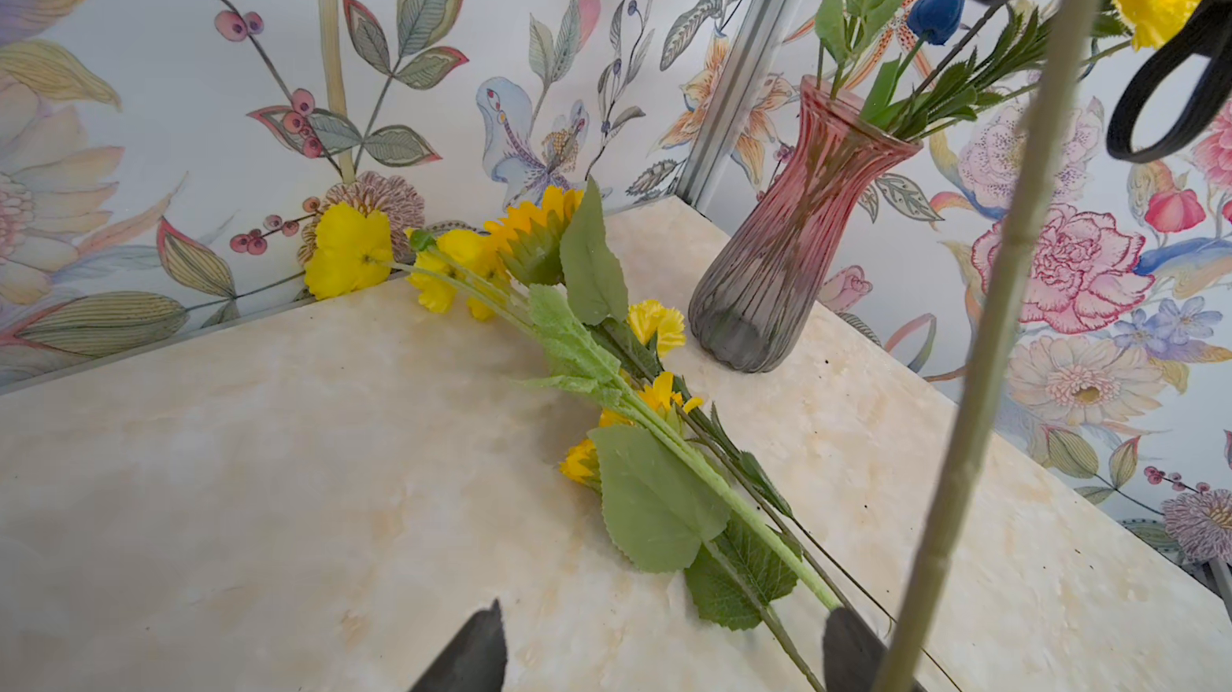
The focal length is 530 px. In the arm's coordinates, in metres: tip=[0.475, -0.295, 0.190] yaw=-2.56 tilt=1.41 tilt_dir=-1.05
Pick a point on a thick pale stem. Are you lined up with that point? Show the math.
Thick pale stem: pixel (965, 465)
Where the gripper would land if it went straight down: below the image
Gap right in the image ≈ 0.018 m
Gap up in the image ≈ -0.002 m
Image right, in the arm's axes = (cos(yaw), sin(yaw)) = (cos(-2.56), sin(-2.56)) = (-0.836, -0.549)
Image up, in the arm's axes = (-sin(yaw), cos(yaw)) = (0.549, -0.836)
Move = gap right * image right + gap up * image up = 0.018 * (-0.836, -0.549) + (-0.002) * (0.549, -0.836) = (-0.016, -0.008) m
Target = tip + move = (0.475, -0.295) + (-0.016, -0.008) = (0.459, -0.303) m
Length of the move = sqrt((-0.016)^2 + (-0.008)^2) = 0.018 m
Lined up (within 0.02 m)? 0.018 < 0.02, so yes
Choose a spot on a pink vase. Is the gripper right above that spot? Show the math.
Pink vase: pixel (760, 285)
Where the gripper would land if it went straight down: below the image
Gap right in the image ≈ 0.119 m
Gap up in the image ≈ 0.330 m
Image right, in the arm's axes = (cos(yaw), sin(yaw)) = (cos(-2.56), sin(-2.56)) = (-0.836, -0.549)
Image up, in the arm's axes = (-sin(yaw), cos(yaw)) = (0.549, -0.836)
Move = gap right * image right + gap up * image up = 0.119 * (-0.836, -0.549) + 0.330 * (0.549, -0.836) = (0.082, -0.341) m
Target = tip + move = (0.475, -0.295) + (0.082, -0.341) = (0.557, -0.636) m
Length of the move = sqrt(0.082^2 + (-0.341)^2) = 0.351 m
Lined up (within 0.02 m)? 0.351 >= 0.02, so no
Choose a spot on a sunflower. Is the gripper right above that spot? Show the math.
Sunflower: pixel (529, 233)
Where the gripper would land if it went straight down: below the image
Gap right in the image ≈ -0.064 m
Gap up in the image ≈ 0.273 m
Image right, in the arm's axes = (cos(yaw), sin(yaw)) = (cos(-2.56), sin(-2.56)) = (-0.836, -0.549)
Image up, in the arm's axes = (-sin(yaw), cos(yaw)) = (0.549, -0.836)
Move = gap right * image right + gap up * image up = -0.064 * (-0.836, -0.549) + 0.273 * (0.549, -0.836) = (0.203, -0.193) m
Target = tip + move = (0.475, -0.295) + (0.203, -0.193) = (0.678, -0.488) m
Length of the move = sqrt(0.203^2 + (-0.193)^2) = 0.280 m
Lined up (within 0.02 m)? 0.280 >= 0.02, so no
